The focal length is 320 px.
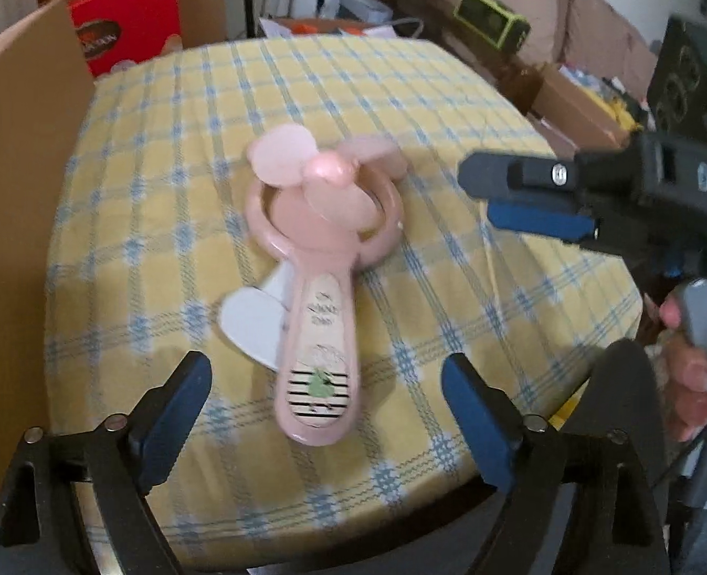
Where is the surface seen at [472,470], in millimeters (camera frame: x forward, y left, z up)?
(131, -58, -88)

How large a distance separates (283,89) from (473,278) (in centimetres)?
20.3

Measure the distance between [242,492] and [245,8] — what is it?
0.950m

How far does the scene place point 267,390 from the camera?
13.1 centimetres

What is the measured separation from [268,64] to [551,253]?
0.283 m

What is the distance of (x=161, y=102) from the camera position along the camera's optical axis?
0.194 m

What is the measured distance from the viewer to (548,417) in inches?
5.86

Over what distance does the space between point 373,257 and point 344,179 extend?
0.040 metres

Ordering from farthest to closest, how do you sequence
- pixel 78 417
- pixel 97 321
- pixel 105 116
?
pixel 105 116 > pixel 97 321 > pixel 78 417

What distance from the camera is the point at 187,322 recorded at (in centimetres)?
13.5

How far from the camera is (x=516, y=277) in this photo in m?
0.185

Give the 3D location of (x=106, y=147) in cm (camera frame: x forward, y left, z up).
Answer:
(16.8, 17.7, 10.0)

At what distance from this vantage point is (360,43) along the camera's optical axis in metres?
0.285

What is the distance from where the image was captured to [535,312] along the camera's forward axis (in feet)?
0.580

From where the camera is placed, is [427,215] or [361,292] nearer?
[361,292]

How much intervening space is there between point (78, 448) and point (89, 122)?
261 mm

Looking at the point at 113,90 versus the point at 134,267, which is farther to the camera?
the point at 113,90

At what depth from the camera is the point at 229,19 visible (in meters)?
0.650

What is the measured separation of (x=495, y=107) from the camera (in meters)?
0.278

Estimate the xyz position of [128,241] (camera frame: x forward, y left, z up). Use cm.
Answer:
(14.5, 12.2, 2.4)

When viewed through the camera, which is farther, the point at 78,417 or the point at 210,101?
the point at 210,101

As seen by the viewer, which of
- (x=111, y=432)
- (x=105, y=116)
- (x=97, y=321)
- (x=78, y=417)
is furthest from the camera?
(x=105, y=116)

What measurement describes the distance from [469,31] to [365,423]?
0.678 meters
